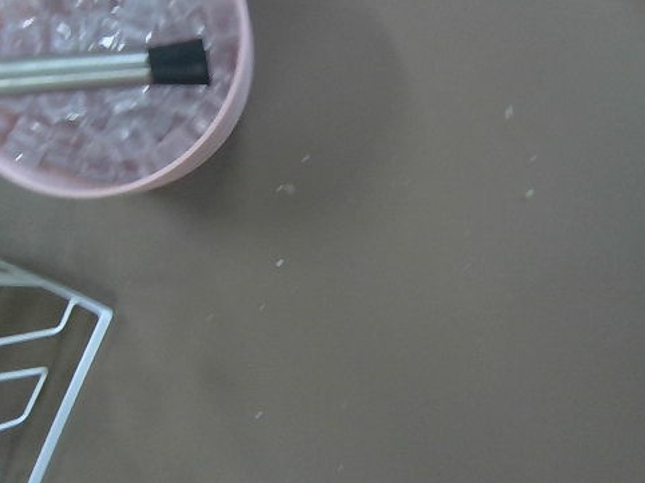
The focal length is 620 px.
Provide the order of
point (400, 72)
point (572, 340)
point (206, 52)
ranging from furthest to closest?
point (400, 72), point (572, 340), point (206, 52)

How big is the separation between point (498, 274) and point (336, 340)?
120 millimetres

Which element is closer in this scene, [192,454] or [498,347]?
[498,347]

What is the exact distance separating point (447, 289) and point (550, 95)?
15.1cm

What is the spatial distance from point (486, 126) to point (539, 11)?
0.09 metres

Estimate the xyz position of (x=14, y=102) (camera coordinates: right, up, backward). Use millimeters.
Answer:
(-201, 91, -411)

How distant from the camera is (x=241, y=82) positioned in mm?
363

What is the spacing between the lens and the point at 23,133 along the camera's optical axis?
16.16 inches

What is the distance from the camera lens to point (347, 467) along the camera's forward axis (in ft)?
1.40

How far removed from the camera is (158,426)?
451mm

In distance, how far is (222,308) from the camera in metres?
0.45

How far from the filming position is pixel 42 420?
0.47 metres

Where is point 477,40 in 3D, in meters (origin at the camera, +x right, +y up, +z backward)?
(0.109, 0.141, -0.434)

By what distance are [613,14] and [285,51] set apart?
230 mm

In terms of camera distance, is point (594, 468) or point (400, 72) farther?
point (400, 72)

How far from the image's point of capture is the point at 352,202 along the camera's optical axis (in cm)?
44.0

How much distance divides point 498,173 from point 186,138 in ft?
0.69

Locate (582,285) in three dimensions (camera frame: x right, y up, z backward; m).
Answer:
(0.173, -0.029, -0.408)

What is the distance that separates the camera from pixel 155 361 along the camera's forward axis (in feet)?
1.49

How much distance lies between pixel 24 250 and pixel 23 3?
0.587 ft

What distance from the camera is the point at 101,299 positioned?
1.530 ft

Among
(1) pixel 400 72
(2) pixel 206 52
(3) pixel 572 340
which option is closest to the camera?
(2) pixel 206 52

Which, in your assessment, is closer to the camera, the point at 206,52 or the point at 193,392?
the point at 206,52
